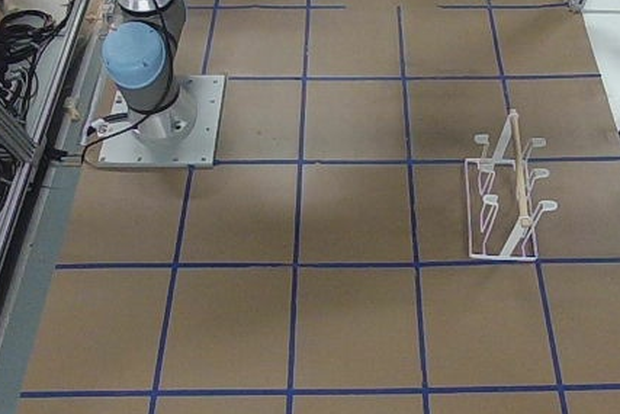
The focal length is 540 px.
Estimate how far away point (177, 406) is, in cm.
93.5
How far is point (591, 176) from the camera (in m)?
1.153
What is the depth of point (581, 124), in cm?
122.5
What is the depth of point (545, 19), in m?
1.394
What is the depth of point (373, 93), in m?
1.273
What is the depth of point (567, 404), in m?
0.928
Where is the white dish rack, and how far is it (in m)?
(506, 215), 1.107 m
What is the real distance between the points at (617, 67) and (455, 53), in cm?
44.4
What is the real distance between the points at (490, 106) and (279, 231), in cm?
56.8
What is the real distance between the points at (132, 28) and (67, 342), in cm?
60.6
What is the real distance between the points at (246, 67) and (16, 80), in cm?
134.7
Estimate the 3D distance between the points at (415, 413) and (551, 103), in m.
0.760
